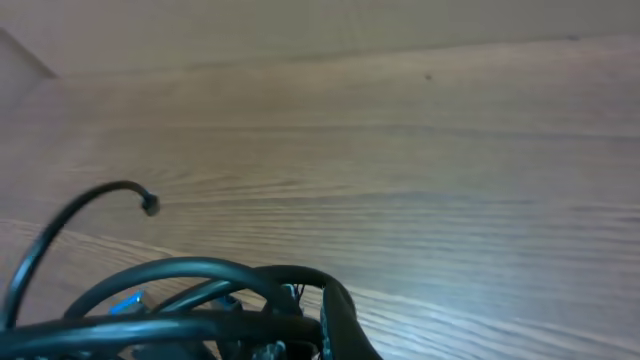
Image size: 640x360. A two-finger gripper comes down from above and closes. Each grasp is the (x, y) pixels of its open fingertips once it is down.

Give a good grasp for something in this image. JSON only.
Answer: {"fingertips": [[99, 206], [124, 179]]}

